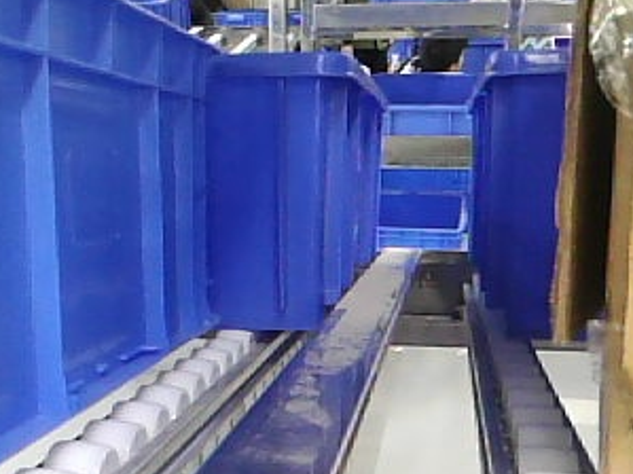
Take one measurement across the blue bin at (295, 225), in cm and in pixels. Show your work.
Real span: about 15.5 cm
Endpoints: (295, 53), (295, 329)
Apparent span = 329 - 53 = 276 px
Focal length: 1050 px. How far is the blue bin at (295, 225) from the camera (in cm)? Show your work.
Depth = focal length * real span / apparent span = 1050 * 15.5 / 276 = 59.0 cm
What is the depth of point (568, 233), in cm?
34.7
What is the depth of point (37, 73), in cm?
35.0
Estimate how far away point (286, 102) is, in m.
0.59
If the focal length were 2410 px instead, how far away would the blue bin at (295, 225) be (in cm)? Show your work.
Depth = focal length * real span / apparent span = 2410 * 15.5 / 276 = 135.3 cm
